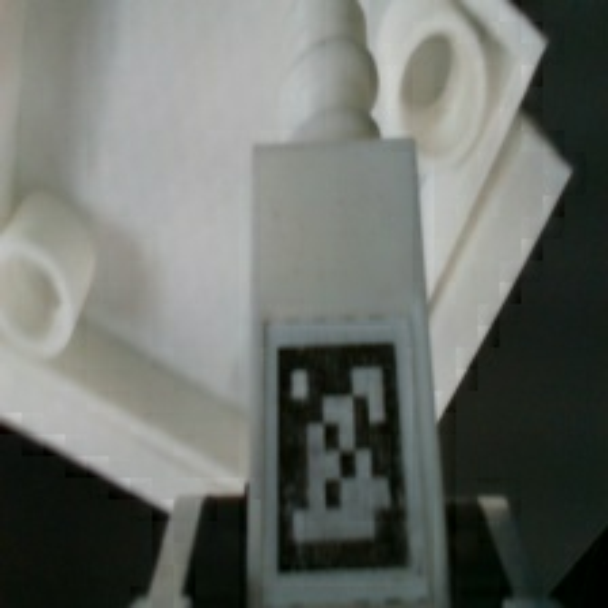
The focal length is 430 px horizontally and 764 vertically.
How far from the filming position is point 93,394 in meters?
0.191

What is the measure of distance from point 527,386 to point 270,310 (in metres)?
0.196

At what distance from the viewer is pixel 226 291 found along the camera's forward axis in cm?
20.8

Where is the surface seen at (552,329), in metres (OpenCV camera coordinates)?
(0.120, 0.008, 0.212)

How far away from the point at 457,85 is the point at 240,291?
10.9cm

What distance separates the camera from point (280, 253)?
0.074 m

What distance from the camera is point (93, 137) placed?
17.9 cm

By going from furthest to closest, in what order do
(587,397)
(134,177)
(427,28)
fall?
(587,397) > (134,177) > (427,28)

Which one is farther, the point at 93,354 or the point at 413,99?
the point at 93,354

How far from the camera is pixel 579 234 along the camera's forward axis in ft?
0.639

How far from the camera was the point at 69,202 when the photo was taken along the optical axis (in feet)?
0.614

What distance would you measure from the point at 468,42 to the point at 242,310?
0.387 feet

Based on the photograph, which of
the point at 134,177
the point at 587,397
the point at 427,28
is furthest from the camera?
the point at 587,397

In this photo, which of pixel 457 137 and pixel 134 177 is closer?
pixel 457 137

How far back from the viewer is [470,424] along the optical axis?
236 millimetres

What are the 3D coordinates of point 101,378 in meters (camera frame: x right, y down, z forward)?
(-0.094, 0.020, 0.197)

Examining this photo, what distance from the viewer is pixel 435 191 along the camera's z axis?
7.16 inches

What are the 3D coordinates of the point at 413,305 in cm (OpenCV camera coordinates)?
(1.8, 0.1, 7.3)

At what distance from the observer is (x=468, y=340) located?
180mm

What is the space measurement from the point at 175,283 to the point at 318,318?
15.0 centimetres

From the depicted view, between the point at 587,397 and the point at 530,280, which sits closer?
the point at 530,280

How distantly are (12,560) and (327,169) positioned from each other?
29.7 centimetres
